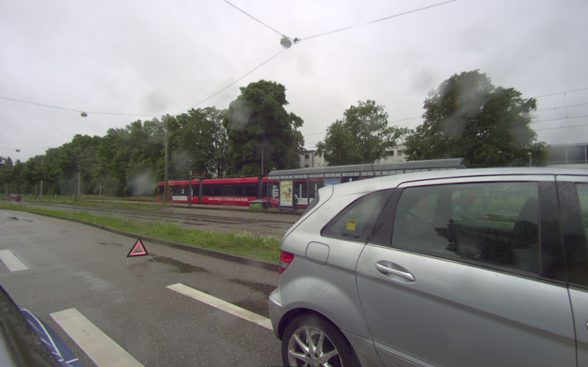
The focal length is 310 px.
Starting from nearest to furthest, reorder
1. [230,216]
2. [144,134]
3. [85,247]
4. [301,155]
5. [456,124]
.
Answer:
[85,247]
[230,216]
[456,124]
[301,155]
[144,134]

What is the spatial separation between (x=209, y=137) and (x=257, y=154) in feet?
49.7

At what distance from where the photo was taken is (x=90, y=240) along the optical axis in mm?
9057

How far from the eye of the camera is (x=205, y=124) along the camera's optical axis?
56.0 metres

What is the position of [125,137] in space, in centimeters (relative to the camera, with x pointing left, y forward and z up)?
(3861, 7195, 1034)

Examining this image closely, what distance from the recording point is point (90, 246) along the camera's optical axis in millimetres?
8160

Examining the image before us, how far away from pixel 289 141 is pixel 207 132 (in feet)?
49.2

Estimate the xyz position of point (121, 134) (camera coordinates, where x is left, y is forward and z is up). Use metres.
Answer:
(41.28, 74.86, 11.57)

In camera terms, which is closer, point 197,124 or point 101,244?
point 101,244

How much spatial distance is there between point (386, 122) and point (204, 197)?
130 feet

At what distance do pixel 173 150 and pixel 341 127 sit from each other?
33.4 meters

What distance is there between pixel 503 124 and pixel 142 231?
45090 mm

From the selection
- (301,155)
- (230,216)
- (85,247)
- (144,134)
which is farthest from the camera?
(144,134)

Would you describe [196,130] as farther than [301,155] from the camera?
No

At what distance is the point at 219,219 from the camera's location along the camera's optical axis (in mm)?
20630

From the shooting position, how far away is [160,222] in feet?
39.3

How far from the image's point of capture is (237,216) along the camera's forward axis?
69.0ft

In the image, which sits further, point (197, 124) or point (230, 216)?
point (197, 124)

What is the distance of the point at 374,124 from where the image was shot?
213ft

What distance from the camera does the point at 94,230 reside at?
1192 centimetres

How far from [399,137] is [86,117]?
187 ft

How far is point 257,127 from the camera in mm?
44768

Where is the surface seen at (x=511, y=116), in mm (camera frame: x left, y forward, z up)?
(-28854, 39646, 8372)
